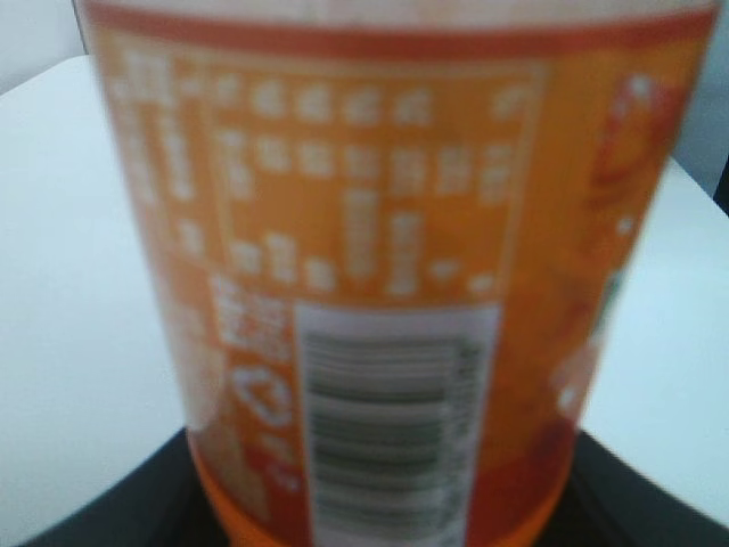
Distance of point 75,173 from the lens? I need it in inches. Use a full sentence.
The camera is separated from point 75,173 by 14.4in.

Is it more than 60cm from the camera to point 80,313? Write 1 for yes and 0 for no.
0

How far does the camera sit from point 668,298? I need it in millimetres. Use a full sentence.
Relative to the camera, point 668,298 sits at a depth of 264mm.

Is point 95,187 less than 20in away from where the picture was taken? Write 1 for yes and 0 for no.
1

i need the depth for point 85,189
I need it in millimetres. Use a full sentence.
The distance between the lens and point 85,189 is 348mm.

